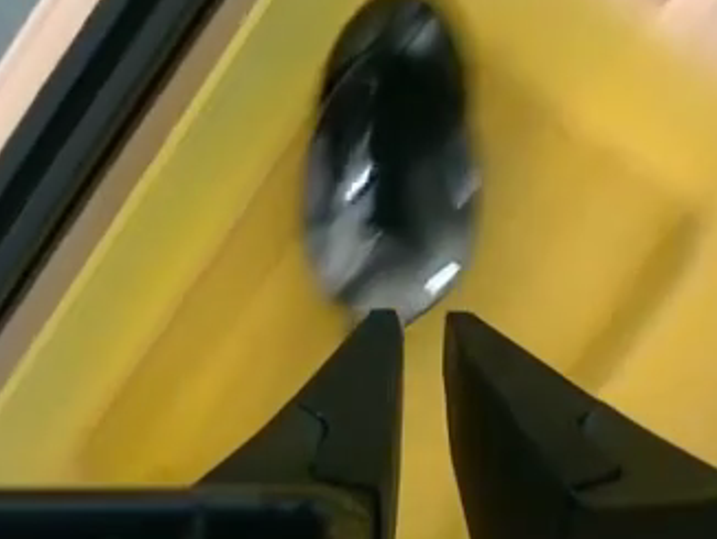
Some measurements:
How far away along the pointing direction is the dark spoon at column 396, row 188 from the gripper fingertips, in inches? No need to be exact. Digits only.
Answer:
3
